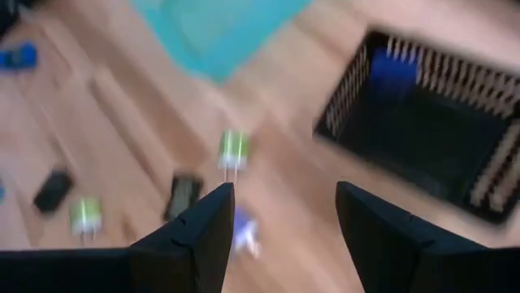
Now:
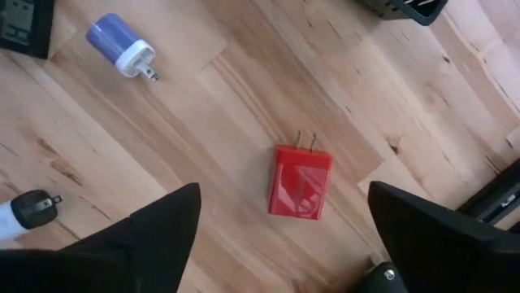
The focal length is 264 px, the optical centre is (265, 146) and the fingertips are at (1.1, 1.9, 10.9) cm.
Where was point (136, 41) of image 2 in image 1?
[248, 220]
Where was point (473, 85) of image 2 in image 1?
out of view
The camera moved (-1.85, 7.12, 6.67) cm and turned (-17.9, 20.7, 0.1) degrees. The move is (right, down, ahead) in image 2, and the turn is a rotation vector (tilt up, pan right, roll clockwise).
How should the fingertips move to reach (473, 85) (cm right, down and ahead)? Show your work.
In image 1: out of view, so can't triangulate
Estimated depth ≈ 23.6 cm
Right of the camera ≈ 18.9 cm
Down from the camera ≈ -5.5 cm
Offset = (right, down, depth) - fingertips = (18.9, -5.5, 23.6) - (1.1, 1.9, 10.9) = (17.8, -7.4, 12.7) cm
Between the fingers? no
